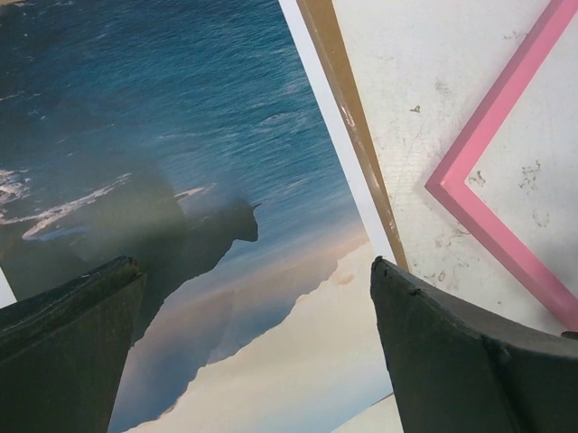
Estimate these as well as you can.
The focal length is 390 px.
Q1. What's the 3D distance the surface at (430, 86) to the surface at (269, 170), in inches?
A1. 7.3in

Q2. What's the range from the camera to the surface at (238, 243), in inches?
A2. 12.2in

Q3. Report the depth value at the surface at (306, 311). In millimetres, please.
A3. 329mm

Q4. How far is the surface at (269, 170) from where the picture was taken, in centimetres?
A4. 32.0cm

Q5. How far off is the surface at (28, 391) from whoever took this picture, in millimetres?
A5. 77mm

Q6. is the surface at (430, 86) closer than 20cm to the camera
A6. No

